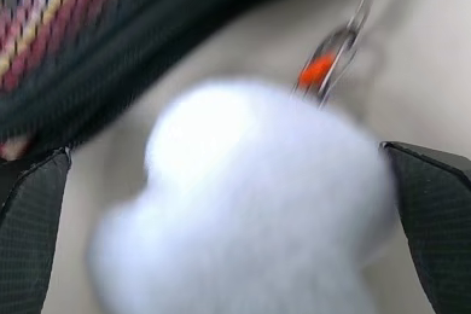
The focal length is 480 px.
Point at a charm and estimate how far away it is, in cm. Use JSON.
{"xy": [248, 232], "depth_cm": 8.3}
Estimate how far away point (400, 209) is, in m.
0.089
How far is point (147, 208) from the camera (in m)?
0.092
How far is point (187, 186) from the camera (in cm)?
8.9
